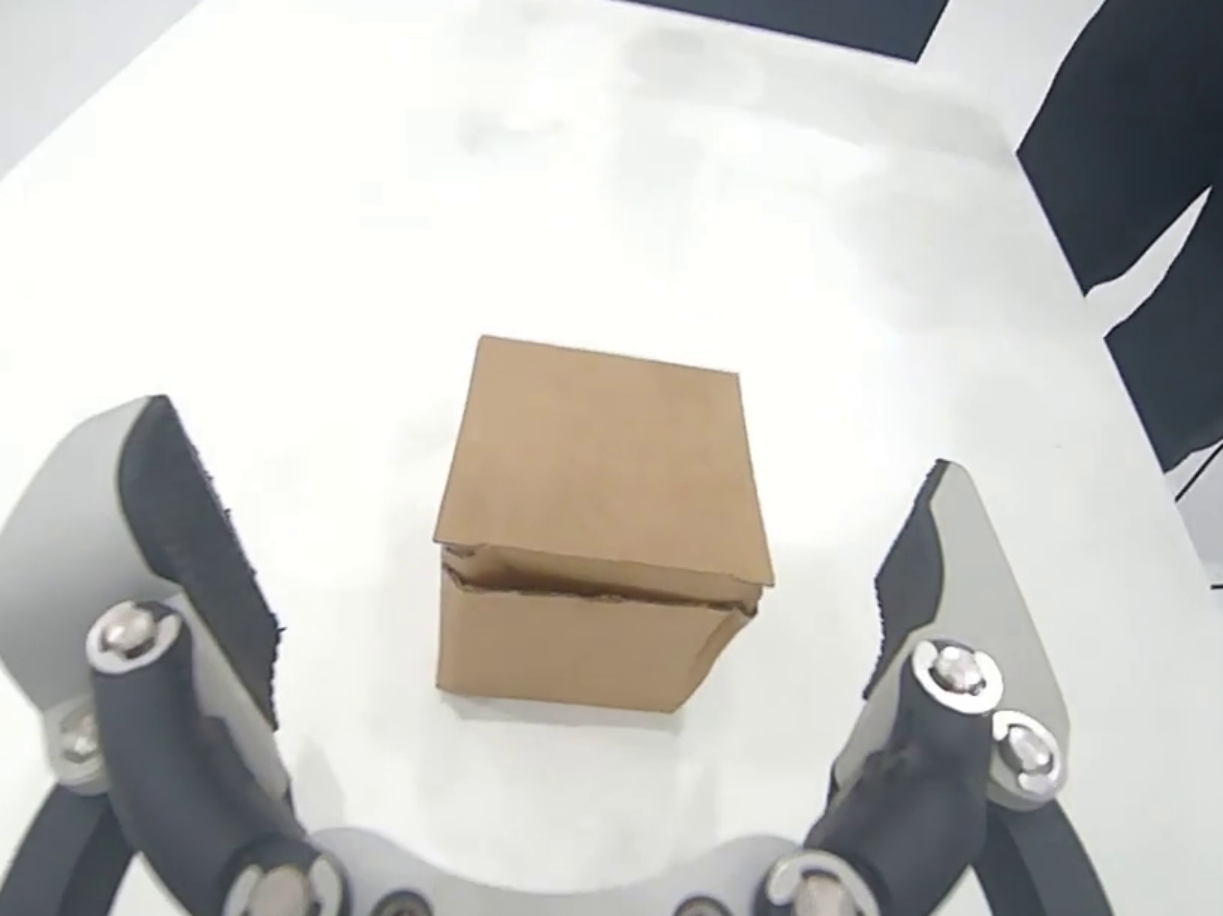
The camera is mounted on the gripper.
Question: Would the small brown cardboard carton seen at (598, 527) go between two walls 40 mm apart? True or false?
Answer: false

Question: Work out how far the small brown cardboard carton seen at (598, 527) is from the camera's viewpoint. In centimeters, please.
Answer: 16.9 cm or so.

